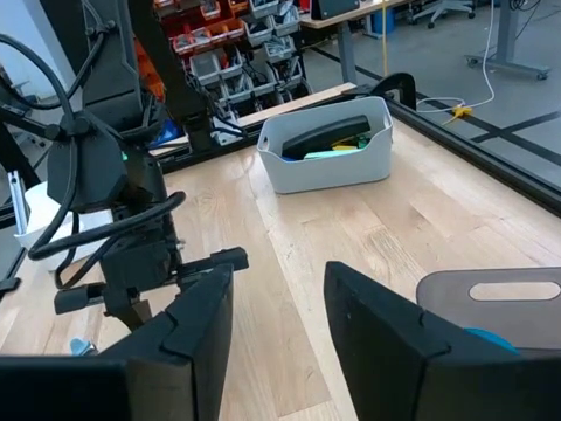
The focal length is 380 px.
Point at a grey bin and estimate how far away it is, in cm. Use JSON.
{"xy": [360, 167], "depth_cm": 54.0}
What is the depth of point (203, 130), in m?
0.771
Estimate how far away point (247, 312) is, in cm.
42.0
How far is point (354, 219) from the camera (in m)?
0.500
